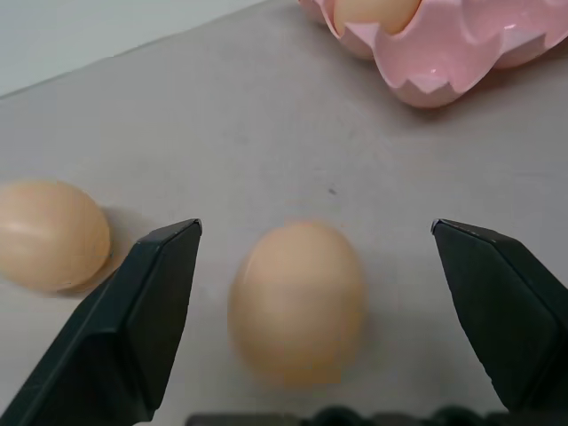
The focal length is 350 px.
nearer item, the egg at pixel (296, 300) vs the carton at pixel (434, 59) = egg
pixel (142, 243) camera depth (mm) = 77
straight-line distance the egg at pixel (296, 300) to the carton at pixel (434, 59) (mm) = 149
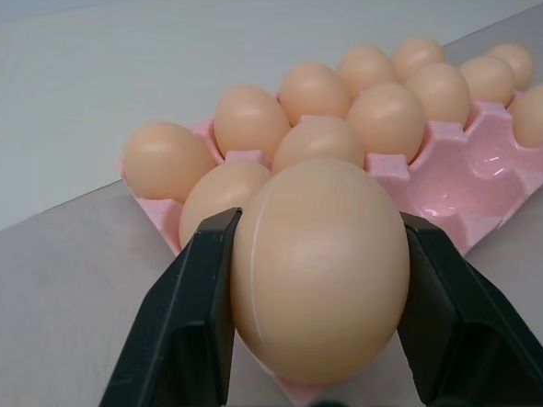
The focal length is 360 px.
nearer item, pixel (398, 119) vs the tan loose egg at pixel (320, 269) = tan loose egg at pixel (320, 269)
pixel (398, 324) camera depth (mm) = 81
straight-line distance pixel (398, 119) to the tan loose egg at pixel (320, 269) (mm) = 138
